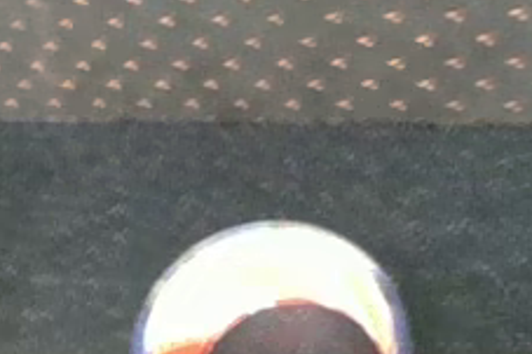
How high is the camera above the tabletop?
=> The camera is at 28.5 cm.
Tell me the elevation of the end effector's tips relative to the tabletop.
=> The tips are 19.3 cm up.
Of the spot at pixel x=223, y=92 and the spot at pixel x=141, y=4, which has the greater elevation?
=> It's the spot at pixel x=141, y=4.
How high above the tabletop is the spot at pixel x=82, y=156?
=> Its height is 0.0 cm.
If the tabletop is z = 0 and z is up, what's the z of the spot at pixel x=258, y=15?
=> Its height is 6.4 cm.
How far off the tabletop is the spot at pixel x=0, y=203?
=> Its height is 0.0 cm.
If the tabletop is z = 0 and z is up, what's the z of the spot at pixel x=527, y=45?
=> It's 4.7 cm up.
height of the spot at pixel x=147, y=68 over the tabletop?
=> It's 3.4 cm up.
